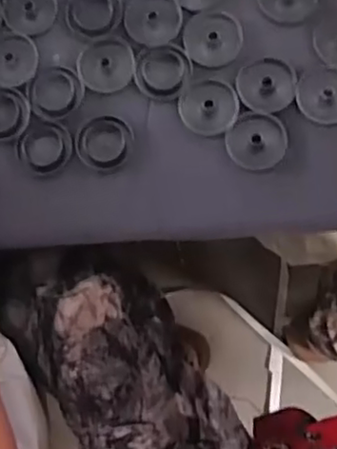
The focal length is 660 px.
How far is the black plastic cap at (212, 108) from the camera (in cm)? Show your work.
Edges: (177, 108), (239, 108)
Physical size: about 3.6 cm
Apparent size = 239 - 177 = 62 px
Depth = focal length * physical size / apparent size = 660 * 3.6 / 62 = 38.3 cm
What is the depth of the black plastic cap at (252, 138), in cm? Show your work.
Edges: (224, 141), (288, 141)
Physical size: about 3.6 cm
Apparent size = 288 - 224 = 64 px
Depth = focal length * physical size / apparent size = 660 * 3.6 / 64 = 37.1 cm
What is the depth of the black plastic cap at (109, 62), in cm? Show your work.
Edges: (76, 66), (135, 66)
Physical size: about 3.4 cm
Apparent size = 135 - 76 = 59 px
Depth = focal length * physical size / apparent size = 660 * 3.4 / 59 = 38.0 cm
